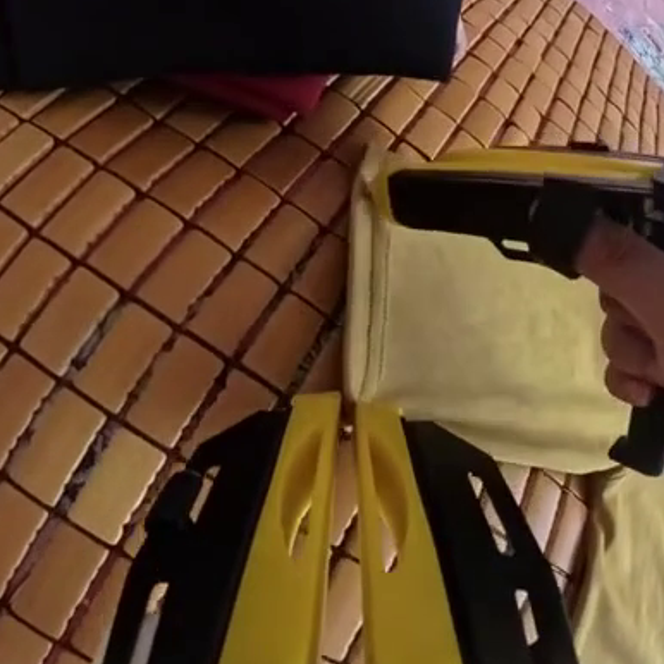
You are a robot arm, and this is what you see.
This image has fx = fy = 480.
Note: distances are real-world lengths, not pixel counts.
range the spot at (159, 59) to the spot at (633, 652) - 16 inches
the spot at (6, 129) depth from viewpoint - 7 inches
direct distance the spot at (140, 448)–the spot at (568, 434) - 8 inches
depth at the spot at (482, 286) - 9 inches
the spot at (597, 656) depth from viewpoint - 8 inches
